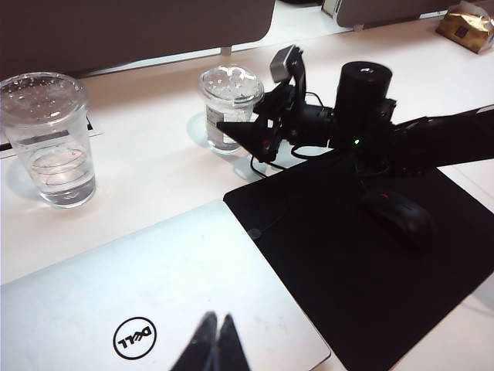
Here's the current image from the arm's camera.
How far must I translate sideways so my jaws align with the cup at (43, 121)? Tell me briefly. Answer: From here, 199 mm left.
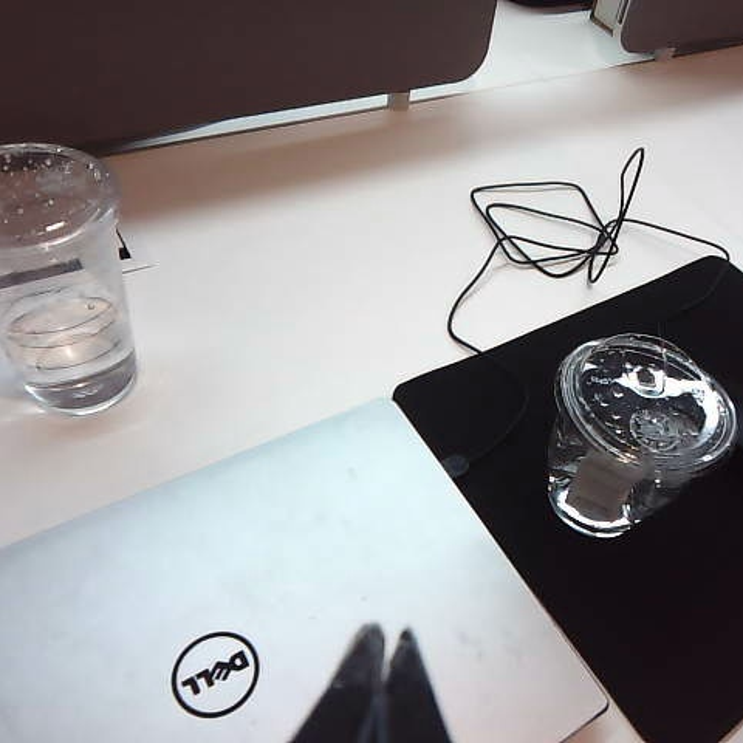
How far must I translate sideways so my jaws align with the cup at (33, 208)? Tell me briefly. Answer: From here, 209 mm left.
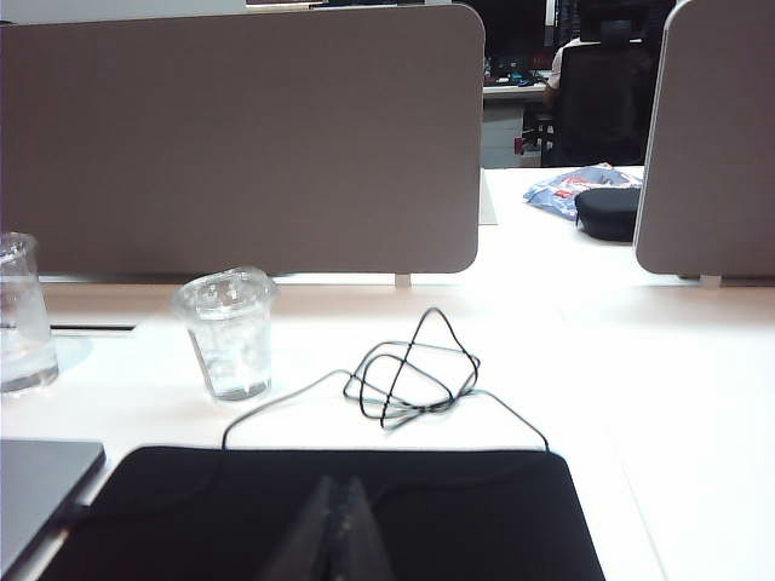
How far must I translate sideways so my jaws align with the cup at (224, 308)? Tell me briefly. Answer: From here, 147 mm left.
